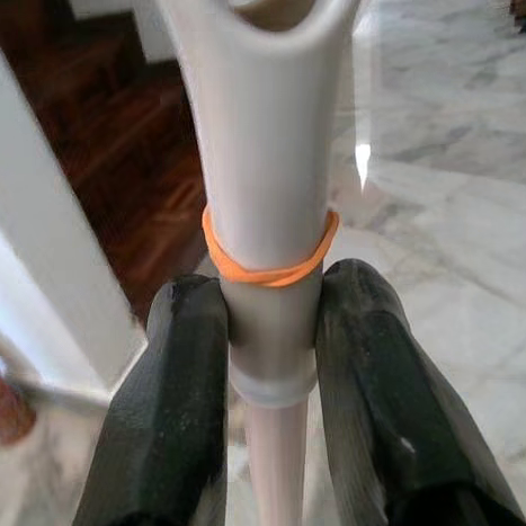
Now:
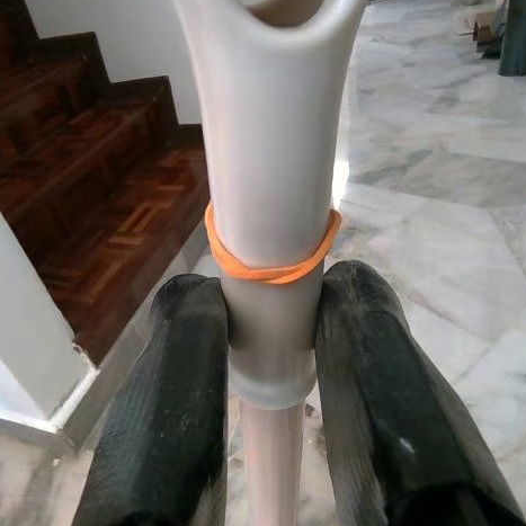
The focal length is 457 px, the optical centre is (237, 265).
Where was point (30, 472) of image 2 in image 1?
[89, 441]
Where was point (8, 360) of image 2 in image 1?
[72, 331]
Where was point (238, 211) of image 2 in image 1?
moved
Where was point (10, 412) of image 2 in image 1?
[69, 383]
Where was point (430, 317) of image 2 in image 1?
[482, 293]
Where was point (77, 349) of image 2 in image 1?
[133, 320]
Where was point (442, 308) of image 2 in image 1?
[492, 283]
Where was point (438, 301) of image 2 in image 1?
[488, 276]
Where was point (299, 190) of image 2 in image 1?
moved
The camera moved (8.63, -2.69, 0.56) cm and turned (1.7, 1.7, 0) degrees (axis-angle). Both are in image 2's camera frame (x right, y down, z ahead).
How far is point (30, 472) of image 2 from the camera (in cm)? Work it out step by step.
Same point in image 1: (89, 441)
Lens distortion: small
With the camera's turn undone = (89, 441) rotated by (-1.7, -1.7, 0) degrees = (72, 459)
Shift in x = 72 - 30 = 42 px
Pixels from centre = 72 - 237 = -165 px
Depth = (focal length × move right - pixels from centre × move ahead) / shift = (457 × 8.63 - (-165) × 0.56) / 42 = (3943.91 - (-92.4)) / 42 = 4036.31 / 42 = 96.1 cm
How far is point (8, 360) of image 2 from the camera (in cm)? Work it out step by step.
Same point in image 1: (72, 331)
Lens distortion: small
With the camera's turn undone = (72, 331) rotated by (-1.7, -1.7, 0) degrees = (56, 346)
Shift in x = 56 - 8 = 48 px
Pixels from centre = 56 - 237 = -181 px
Depth = (focal length × move right - pixels from centre × move ahead) / shift = (457 × 8.63 - (-181) × 0.56) / 48 = (3943.91 - (-101.36)) / 48 = 4045.27 / 48 = 84.3 cm
